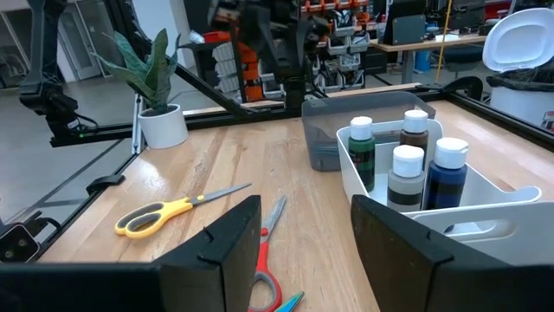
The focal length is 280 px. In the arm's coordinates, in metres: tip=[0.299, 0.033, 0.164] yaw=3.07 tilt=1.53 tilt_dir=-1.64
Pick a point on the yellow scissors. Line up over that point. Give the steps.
Yellow scissors: at (143, 221)
Going straight down, the gripper lands: below the image
Offset right in the image ≈ -0.211 m
Offset up in the image ≈ 0.217 m
Image right, in the arm's axes = (cos(yaw), sin(yaw)) = (cos(3.07), sin(3.07)) = (-0.997, 0.072)
Image up, in the arm's axes = (-sin(yaw), cos(yaw)) = (-0.072, -0.997)
Move = offset right · image right + offset up · image up = -0.211 · (-0.997, 0.072) + 0.217 · (-0.072, -0.997) = (0.195, -0.232) m
Goal = tip + move = (0.299, 0.033) + (0.195, -0.232) = (0.494, -0.199) m
Distance to move = √(0.195² + (-0.232)²) = 0.303 m
Lined up to begin with (within 0.02 m)? 0.303 ≥ 0.02, so no
